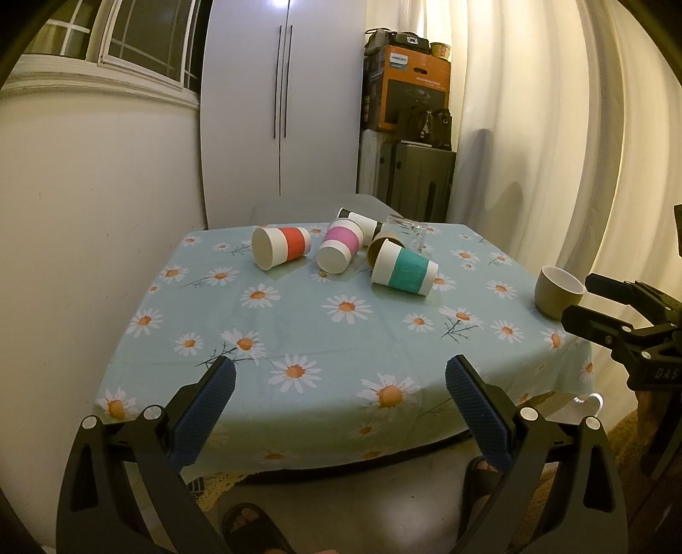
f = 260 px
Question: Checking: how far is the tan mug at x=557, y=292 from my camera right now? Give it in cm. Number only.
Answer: 33.1

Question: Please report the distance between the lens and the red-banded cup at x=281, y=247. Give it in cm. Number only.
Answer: 42.4

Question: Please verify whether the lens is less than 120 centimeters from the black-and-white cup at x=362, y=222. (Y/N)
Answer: Y.

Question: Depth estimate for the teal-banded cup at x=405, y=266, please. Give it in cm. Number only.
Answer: 37.8

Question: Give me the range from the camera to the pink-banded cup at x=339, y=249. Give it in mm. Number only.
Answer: 418

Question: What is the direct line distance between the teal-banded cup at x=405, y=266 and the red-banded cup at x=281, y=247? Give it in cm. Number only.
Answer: 20.2

